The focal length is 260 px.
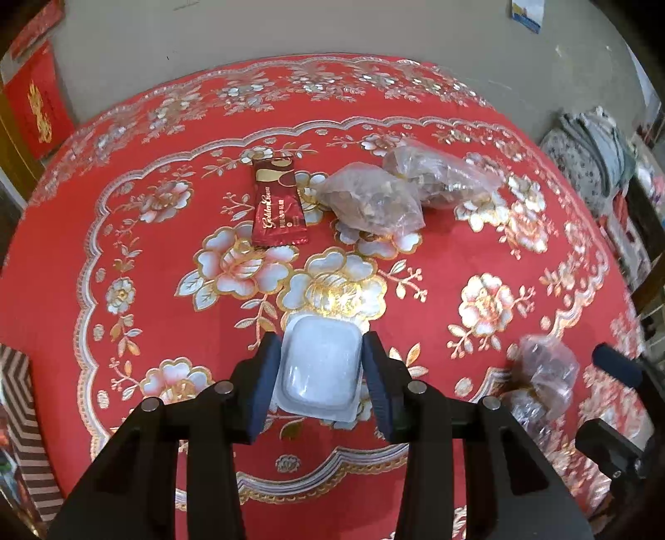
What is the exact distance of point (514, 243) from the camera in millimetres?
173

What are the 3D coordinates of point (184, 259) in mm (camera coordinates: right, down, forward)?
(-88, -9, 150)

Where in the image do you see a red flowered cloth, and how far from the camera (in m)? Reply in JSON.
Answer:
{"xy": [125, 208], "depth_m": 0.171}

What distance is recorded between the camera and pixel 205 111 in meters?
0.246

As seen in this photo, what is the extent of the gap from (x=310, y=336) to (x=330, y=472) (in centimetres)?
7.3

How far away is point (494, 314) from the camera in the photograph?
14.3 cm

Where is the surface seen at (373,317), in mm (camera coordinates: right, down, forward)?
(30, 25, 140)

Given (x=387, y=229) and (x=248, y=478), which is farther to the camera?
(x=387, y=229)

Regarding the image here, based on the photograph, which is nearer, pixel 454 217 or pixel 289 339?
pixel 289 339

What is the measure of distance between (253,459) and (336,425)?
4.6 centimetres

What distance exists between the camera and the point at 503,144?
10.14 inches

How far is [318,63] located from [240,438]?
511mm

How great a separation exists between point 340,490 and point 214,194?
209mm

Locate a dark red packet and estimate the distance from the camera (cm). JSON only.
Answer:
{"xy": [277, 204], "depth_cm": 16.3}

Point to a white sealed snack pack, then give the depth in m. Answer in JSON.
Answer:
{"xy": [318, 372], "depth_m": 0.111}

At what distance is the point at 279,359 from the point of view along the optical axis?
11.1 cm

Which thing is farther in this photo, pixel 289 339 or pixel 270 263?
pixel 270 263

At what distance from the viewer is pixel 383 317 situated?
0.140m

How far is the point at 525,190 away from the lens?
0.696ft

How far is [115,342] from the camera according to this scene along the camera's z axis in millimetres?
120
